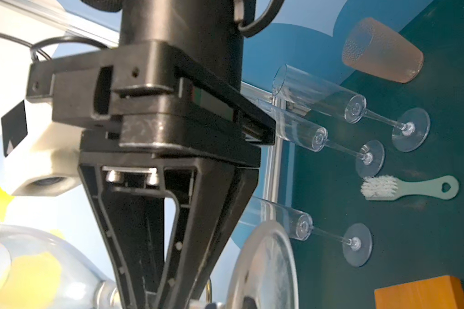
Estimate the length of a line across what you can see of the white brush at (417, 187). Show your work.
Real span ≈ 15.5 cm
Edges: (361, 187), (459, 187)
Span in the image = 459 - 361 = 98 px
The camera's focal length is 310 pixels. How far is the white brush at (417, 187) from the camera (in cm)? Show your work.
Depth = focal length × real span / span in the image = 310 × 15.5 / 98 = 49.0 cm
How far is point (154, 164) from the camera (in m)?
0.10
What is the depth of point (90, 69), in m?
0.10
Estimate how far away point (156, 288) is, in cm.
13.3
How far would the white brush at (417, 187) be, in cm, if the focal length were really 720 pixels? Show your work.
Depth = focal length × real span / span in the image = 720 × 15.5 / 98 = 113.9 cm
